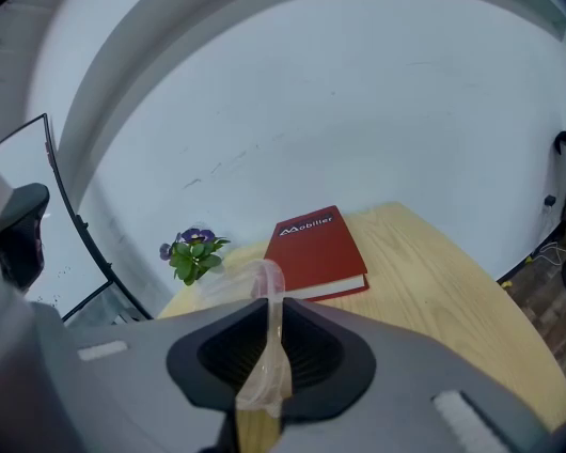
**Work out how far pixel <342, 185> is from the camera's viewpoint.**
approximately 386 millimetres

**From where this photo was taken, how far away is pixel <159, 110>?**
approximately 339 millimetres

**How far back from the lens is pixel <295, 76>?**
approximately 287 millimetres

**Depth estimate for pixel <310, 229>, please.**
approximately 343 millimetres

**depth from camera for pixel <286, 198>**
approximately 418 millimetres

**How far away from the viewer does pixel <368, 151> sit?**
approximately 342 millimetres

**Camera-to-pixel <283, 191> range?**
approximately 412 millimetres

